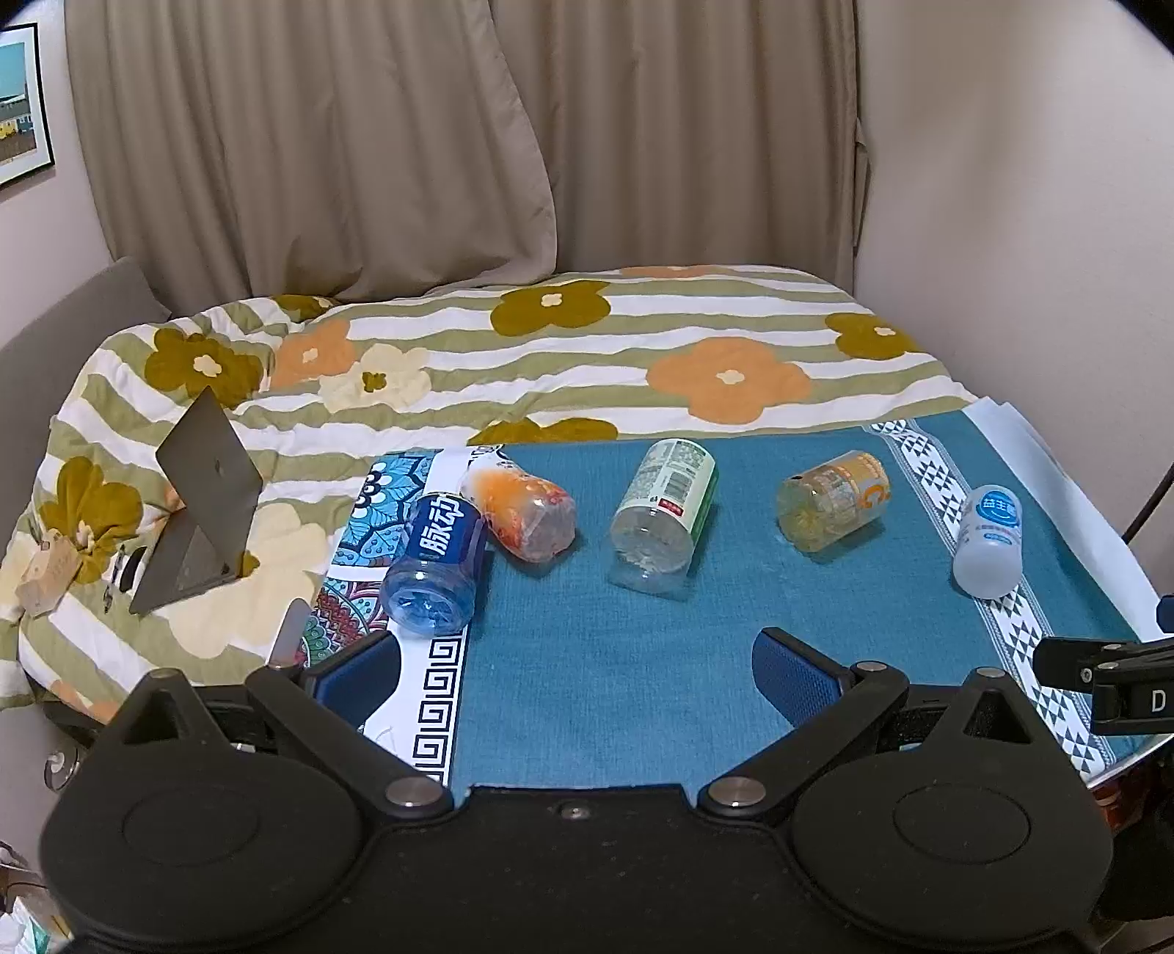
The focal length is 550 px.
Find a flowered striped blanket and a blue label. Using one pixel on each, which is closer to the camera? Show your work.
Flowered striped blanket: at (320, 385), depth ≈ 105.8 cm
Blue label: at (446, 521), depth ≈ 37.5 cm
Comparison: 37.5 < 105.8
Answer: blue label
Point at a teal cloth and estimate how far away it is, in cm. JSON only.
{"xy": [588, 680], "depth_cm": 34.2}
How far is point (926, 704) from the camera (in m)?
0.083
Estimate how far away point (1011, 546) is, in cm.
30.7
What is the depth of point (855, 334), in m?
1.018
